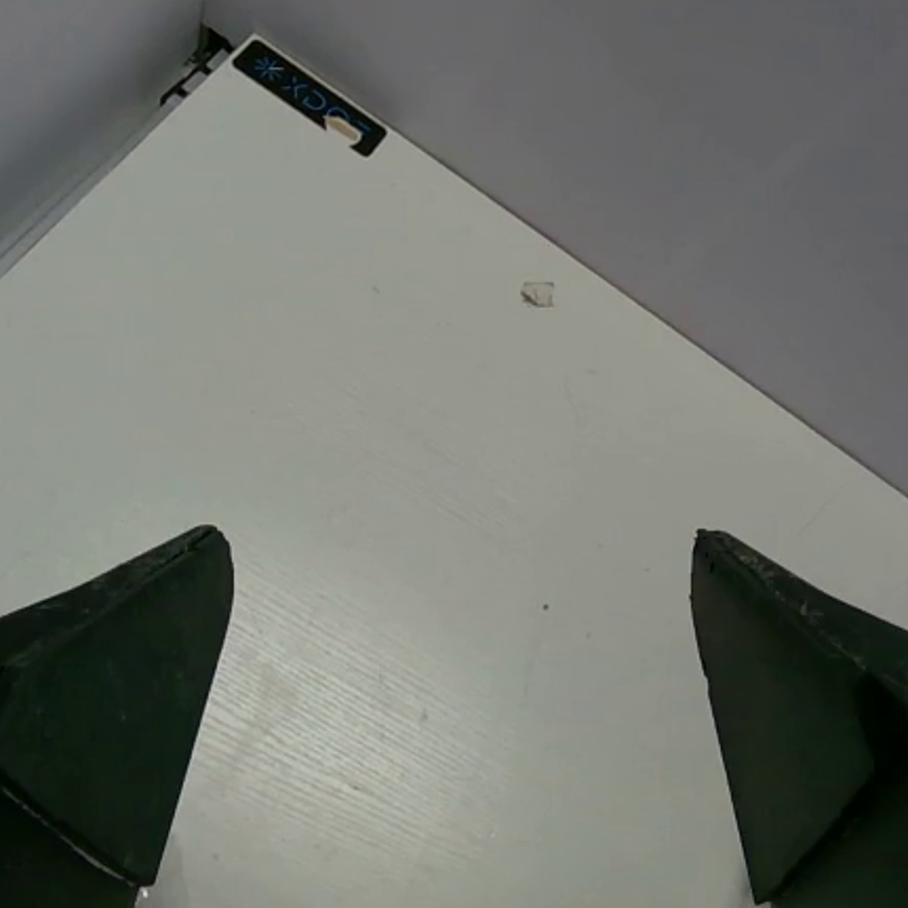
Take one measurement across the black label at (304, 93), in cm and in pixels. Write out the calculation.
Real size ≈ 11.1 cm
Edges: (243, 51), (378, 144)
Size in pixels = √((378 − 243)² + (144 − 51)²) = 164 px
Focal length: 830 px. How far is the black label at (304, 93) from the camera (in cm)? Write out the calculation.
Depth = focal length × real size / size in pixels = 830 × 11.1 / 164 = 56.2 cm
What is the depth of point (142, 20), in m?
0.51
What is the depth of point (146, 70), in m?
0.55
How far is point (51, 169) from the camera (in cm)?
49.5
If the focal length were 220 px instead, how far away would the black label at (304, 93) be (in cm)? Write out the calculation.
Depth = focal length × real size / size in pixels = 220 × 11.1 / 164 = 14.9 cm
